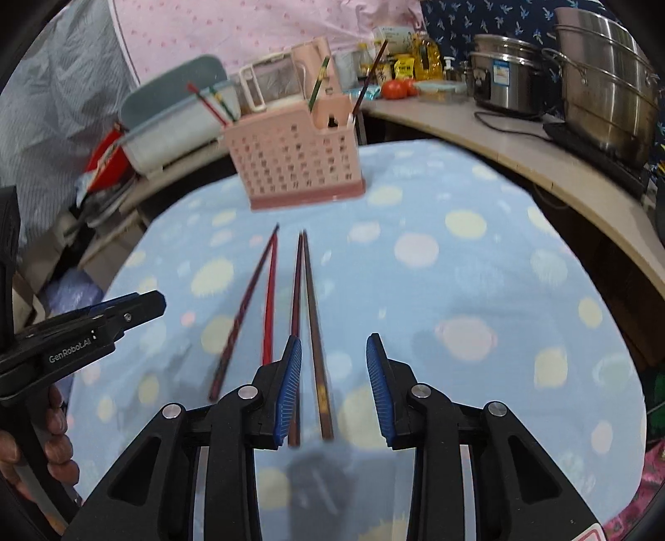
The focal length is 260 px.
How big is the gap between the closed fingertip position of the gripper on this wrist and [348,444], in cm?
7.8

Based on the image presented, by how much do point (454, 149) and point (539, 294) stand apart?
0.38 m

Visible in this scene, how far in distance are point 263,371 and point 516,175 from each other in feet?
1.56

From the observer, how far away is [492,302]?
0.20m

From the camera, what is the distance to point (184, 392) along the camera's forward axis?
0.644 feet

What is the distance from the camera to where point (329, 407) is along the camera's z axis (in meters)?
0.17

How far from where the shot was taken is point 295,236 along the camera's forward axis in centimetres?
32.1

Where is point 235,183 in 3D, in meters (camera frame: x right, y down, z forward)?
(-0.220, -0.213, 0.512)

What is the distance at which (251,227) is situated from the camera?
36.2 centimetres

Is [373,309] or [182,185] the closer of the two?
[373,309]

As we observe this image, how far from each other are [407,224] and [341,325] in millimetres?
152

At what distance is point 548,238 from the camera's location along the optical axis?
236 millimetres

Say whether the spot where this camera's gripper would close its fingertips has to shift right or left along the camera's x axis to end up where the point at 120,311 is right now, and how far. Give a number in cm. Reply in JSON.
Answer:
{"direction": "left", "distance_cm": 13.4}

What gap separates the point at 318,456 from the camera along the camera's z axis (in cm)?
14.7

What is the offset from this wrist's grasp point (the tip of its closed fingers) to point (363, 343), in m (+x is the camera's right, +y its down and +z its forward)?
(0.022, 0.015, 0.074)

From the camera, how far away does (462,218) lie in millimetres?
285

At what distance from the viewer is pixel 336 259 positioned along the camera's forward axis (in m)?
0.28

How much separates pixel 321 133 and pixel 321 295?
0.684 ft

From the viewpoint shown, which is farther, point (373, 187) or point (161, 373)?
point (373, 187)

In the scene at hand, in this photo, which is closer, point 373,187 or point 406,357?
point 406,357

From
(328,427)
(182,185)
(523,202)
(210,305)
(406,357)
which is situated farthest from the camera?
(182,185)

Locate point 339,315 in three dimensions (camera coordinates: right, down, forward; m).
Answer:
(0.004, 0.031, 0.227)

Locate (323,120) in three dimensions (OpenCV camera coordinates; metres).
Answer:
(-0.016, -0.237, 0.330)

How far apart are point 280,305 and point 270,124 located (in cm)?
23.3

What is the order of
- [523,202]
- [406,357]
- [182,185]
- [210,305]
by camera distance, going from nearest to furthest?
1. [406,357]
2. [210,305]
3. [523,202]
4. [182,185]

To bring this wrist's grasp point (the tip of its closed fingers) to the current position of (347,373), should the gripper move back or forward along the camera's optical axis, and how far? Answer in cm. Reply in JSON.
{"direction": "forward", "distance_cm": 5.8}

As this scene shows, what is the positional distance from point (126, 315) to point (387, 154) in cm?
49.3
